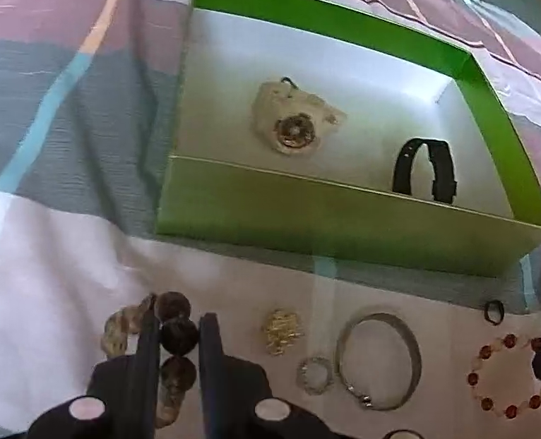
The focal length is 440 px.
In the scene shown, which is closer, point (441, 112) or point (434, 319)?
point (434, 319)

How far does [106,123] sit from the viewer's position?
0.282 meters

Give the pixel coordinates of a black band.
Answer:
(422, 166)

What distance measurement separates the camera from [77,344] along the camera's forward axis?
0.653 ft

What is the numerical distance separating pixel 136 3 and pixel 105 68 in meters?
0.109

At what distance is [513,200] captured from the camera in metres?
0.318

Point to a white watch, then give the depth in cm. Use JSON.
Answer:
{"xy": [292, 116], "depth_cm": 29.2}

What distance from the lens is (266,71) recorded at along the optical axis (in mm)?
367

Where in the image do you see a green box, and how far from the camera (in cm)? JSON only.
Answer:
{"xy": [325, 216], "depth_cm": 23.9}

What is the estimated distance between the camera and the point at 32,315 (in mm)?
198

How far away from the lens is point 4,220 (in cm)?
22.0

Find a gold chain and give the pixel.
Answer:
[280, 328]

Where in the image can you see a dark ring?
[493, 309]

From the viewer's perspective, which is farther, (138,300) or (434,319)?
(434,319)

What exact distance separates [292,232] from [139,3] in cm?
28.8

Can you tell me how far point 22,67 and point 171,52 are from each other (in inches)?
5.05

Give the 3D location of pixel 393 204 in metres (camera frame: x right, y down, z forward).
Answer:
(0.068, -0.008, 0.231)

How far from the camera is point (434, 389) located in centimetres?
25.4

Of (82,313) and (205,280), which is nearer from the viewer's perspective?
(82,313)

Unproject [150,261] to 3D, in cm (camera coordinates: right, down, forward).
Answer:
(-6.7, 2.4, 23.8)

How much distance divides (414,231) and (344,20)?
20.2 centimetres

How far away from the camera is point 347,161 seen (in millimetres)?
335

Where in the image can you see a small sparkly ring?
[315, 374]
